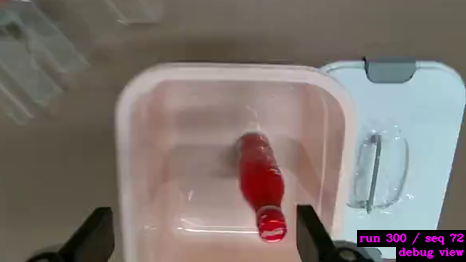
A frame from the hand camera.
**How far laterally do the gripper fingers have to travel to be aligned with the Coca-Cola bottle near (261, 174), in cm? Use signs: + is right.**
+5.0

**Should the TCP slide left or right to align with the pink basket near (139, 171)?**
left

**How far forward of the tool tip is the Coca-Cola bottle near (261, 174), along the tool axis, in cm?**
19.4

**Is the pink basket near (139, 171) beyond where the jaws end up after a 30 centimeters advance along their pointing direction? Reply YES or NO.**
NO.

